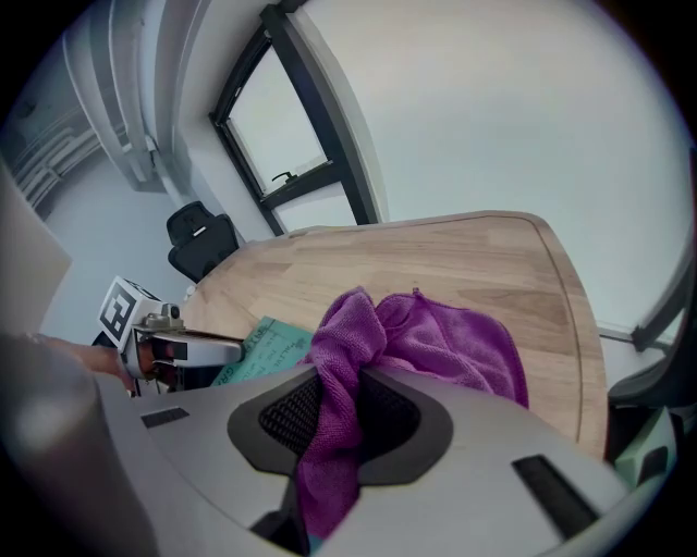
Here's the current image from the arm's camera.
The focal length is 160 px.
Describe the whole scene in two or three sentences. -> A gripper with black fingertips holds a crumpled purple cloth over a light wooden table in a pale-walled room. To the left are a second device with a black-and-white marker cube, a teal item with writing on it and a black chair. A dark-framed window is set in the wall behind the table.
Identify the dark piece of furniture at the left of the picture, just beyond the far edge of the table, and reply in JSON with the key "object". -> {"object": "office chair"}
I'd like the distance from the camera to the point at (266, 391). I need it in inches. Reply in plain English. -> Close to 2.4 in.
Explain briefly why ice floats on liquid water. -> Ice floats because it is less dense than liquid water.
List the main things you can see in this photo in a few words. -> Gripper, purple cloth, wooden table, black chair, window, marker cube
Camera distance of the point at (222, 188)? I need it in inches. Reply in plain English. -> About 35.5 in.
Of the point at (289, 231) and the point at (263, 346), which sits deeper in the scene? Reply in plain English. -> My answer is the point at (289, 231).
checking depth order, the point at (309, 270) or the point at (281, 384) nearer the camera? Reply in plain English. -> The point at (281, 384), by the look of it.
